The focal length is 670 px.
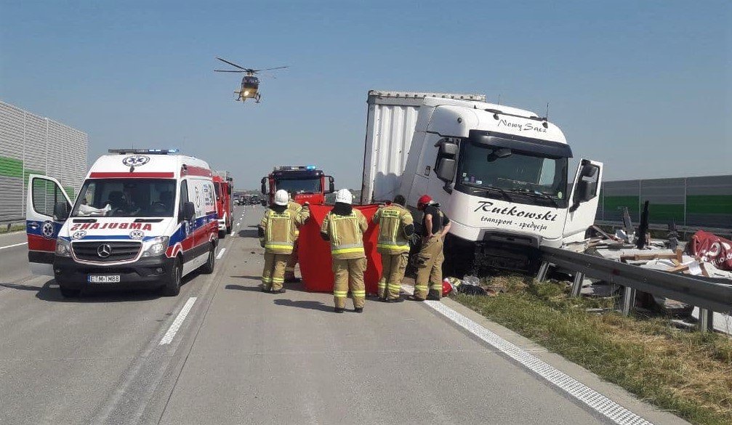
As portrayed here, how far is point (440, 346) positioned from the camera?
7.85m

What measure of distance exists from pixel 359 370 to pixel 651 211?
2697 cm

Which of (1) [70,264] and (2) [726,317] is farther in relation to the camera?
(1) [70,264]

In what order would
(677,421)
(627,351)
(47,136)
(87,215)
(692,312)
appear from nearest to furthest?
(677,421) → (627,351) → (692,312) → (87,215) → (47,136)

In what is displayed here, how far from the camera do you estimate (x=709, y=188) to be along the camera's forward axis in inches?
1030

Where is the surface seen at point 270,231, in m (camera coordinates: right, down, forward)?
(-1.64, 0.32, 11.45)

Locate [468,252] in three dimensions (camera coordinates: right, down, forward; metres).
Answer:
(1.93, 0.75, 12.61)

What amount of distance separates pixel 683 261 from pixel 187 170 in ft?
30.2

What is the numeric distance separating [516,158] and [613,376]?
6464 mm

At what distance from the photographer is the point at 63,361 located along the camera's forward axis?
703cm

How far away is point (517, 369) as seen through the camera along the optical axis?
6883mm

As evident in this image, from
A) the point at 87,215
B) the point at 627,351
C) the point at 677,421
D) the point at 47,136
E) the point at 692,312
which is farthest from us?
the point at 47,136

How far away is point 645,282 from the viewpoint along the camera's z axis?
30.5ft

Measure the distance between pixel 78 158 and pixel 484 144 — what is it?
36.3 metres

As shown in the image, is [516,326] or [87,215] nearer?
[516,326]

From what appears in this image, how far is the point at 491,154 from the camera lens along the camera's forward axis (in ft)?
40.8

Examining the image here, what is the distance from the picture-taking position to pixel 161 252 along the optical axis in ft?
35.6

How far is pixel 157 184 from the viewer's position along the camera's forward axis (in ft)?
39.3

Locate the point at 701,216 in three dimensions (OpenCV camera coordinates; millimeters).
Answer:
(13384, 174, 26656)

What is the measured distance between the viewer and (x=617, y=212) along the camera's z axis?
110 ft

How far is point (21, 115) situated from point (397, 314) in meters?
29.9

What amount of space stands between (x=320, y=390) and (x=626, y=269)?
5.73 meters

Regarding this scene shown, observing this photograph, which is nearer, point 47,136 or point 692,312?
point 692,312
